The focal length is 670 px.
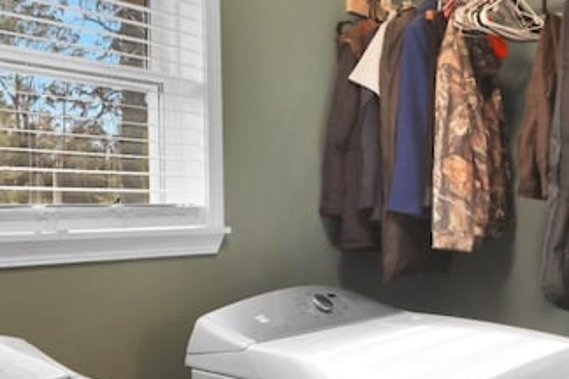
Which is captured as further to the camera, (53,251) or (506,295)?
(506,295)

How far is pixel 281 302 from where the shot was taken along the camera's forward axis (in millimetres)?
1928

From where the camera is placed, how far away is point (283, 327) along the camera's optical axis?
72.4 inches

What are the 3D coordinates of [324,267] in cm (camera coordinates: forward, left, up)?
(250, -14, -28)

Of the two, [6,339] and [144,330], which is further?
[144,330]

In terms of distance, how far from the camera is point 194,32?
2064 mm

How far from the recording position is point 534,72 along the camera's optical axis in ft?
7.18

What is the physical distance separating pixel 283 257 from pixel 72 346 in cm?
86

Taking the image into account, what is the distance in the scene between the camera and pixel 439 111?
2175mm

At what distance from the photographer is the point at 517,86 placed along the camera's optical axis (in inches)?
108

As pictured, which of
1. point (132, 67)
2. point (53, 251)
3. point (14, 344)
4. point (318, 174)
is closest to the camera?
point (14, 344)

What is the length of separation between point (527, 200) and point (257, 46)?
124 centimetres

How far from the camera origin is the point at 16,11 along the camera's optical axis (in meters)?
1.65

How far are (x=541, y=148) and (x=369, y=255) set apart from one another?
2.70 feet

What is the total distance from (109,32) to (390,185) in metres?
1.00

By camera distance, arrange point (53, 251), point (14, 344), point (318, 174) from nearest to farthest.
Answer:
point (14, 344) < point (53, 251) < point (318, 174)

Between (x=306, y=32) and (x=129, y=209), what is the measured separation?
39.4 inches

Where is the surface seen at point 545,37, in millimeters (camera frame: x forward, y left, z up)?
(2191, -784, 467)

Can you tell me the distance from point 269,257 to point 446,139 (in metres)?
0.67

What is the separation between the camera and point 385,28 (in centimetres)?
235

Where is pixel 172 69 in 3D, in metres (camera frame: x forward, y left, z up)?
(2.04, 0.34, 0.37)

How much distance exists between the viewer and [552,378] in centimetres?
166

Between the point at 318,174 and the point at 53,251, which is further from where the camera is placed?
the point at 318,174
